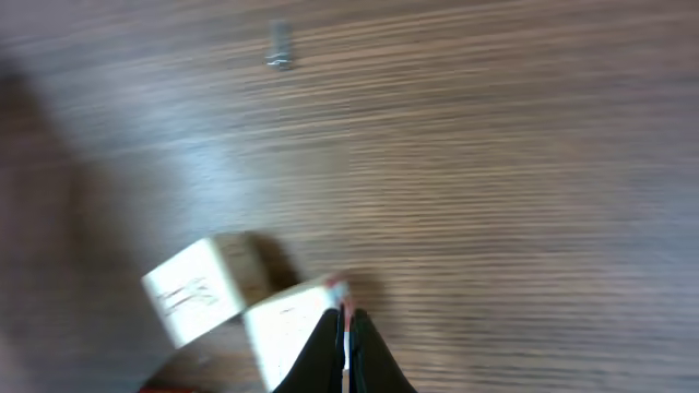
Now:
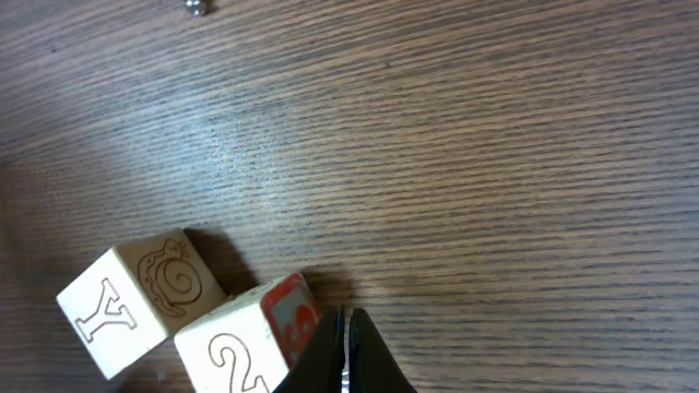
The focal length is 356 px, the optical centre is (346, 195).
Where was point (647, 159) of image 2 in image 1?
[598, 206]
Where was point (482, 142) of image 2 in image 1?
[486, 184]
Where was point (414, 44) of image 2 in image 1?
[441, 110]
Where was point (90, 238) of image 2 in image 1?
[158, 234]
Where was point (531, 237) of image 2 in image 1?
[518, 256]
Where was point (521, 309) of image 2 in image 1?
[509, 310]
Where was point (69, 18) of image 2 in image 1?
[172, 59]
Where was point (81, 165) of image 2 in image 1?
[161, 173]
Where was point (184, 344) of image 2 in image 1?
[255, 315]
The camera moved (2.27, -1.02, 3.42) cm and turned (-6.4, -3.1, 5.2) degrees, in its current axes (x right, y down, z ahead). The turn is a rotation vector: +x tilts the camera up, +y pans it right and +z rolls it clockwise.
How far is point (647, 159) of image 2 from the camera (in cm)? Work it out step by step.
Same point in image 1: (598, 206)
Lens distortion: small
Without the rotation = (598, 206) rotated by (6.4, 3.1, -5.2) degrees = (628, 141)
Shift in x = 628 - 647 = -19 px
Pixels from centre = 628 - 346 = 282 px
Depth = (focal length * move right - pixels from centre * move ahead) / shift = (356 * 2.27 - 282 * 3.42) / (-19) = (808.12 - 964.44) / (-19) = -156.32 / (-19) = 8.2 cm
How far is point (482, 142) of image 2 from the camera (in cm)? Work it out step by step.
Same point in image 1: (486, 184)
Lens distortion: small
Without the rotation = (486, 184) rotated by (6.4, 3.1, -5.2) degrees = (507, 129)
Shift in x = 507 - 482 = 25 px
Pixels from centre = 507 - 346 = 161 px
Depth = (focal length * move right - pixels from centre * move ahead) / shift = (356 * 2.27 - 161 * 3.42) / 25 = (808.12 - 550.62) / 25 = 257.5 / 25 = 10.3 cm
